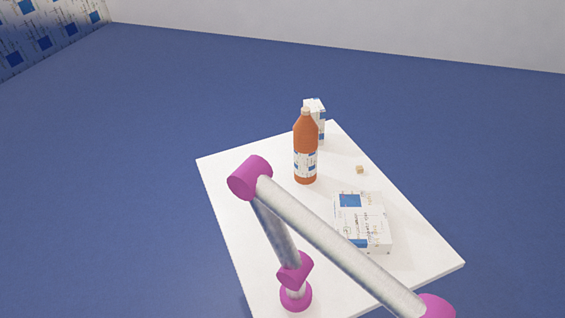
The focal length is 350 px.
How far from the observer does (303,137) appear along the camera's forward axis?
117.1 centimetres

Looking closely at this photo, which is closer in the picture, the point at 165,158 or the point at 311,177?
the point at 311,177

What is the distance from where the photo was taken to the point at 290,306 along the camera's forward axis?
0.949m

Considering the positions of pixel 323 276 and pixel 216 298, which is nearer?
pixel 323 276

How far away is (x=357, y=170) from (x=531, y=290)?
3.861 ft

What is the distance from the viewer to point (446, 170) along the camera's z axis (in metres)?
2.365

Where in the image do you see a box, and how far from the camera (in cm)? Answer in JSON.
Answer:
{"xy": [362, 220], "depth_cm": 112.1}

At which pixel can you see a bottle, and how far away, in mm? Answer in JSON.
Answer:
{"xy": [305, 148], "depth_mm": 1202}

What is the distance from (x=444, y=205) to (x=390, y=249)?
1.254 m

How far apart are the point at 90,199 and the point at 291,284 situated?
1.899 metres

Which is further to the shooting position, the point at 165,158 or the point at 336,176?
the point at 165,158

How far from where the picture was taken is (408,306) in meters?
0.615

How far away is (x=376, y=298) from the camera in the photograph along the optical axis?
64.2 cm

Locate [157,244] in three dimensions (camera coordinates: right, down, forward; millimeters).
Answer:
(-712, 486, 2010)

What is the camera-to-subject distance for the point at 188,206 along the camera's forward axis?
87.17 inches

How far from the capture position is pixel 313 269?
1.063 m

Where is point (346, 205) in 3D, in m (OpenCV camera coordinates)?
(0.212, 0.153, 1.169)

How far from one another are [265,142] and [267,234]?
29.41 inches

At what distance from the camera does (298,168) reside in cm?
127.7
